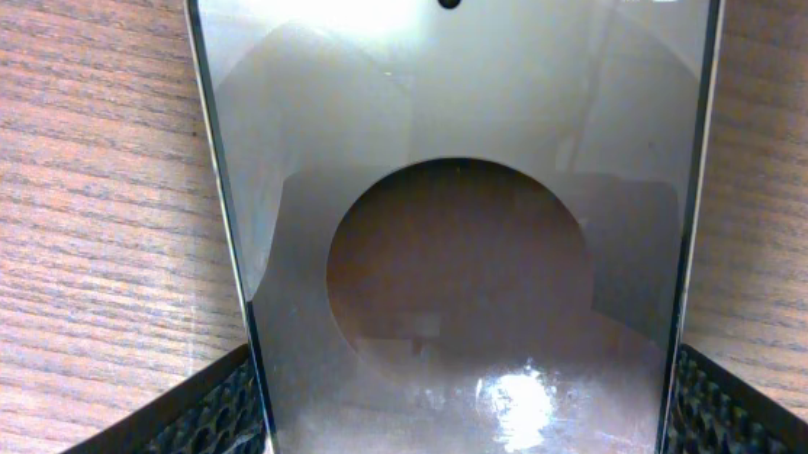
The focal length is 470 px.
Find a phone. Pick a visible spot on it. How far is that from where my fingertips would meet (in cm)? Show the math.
Where the fingertips would meet: at (461, 373), depth ~ 9.5 cm
Phone: at (457, 97), depth ~ 7.8 cm
Ahead = object depth - fingertip depth = 7.8 - 9.5 = -1.7 cm
Right of the fingertips ~ 0.0 cm
Down from the fingertips ~ -5.2 cm
Distance = sqrt(ahead**2 + right**2 + down**2) = sqrt((-1.7)**2 + 0.0**2 + (-5.2)**2) = 5.5 cm
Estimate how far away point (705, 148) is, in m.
0.082
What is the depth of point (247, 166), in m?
0.083
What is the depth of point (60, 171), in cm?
8.5
